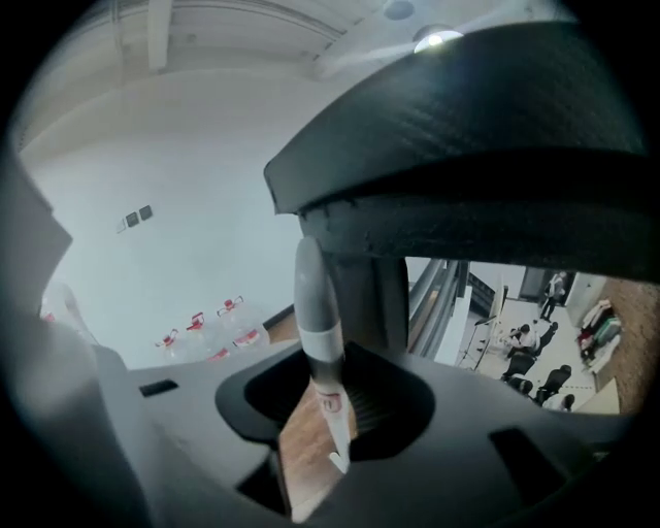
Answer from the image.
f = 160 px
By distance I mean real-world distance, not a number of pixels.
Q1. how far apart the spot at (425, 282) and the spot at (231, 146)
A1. 67.3 in

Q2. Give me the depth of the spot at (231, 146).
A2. 42.1 in

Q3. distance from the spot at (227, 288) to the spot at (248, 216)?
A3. 26.4 in

